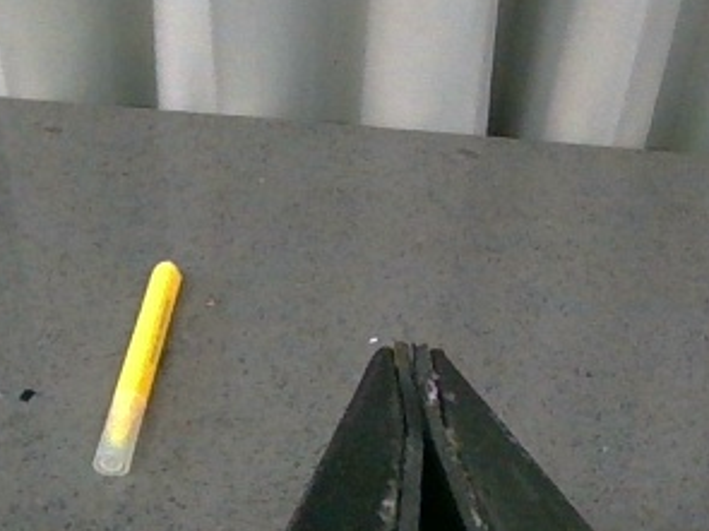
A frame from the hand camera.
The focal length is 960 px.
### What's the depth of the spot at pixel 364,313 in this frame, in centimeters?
50.0 centimeters.

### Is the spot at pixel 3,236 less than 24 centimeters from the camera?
No.

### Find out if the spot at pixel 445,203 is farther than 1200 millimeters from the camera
No.

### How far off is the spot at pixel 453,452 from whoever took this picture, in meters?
0.082 meters.

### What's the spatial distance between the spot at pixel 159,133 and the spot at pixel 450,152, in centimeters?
19.7 centimeters.

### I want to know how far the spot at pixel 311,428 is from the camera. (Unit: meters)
0.433 meters.

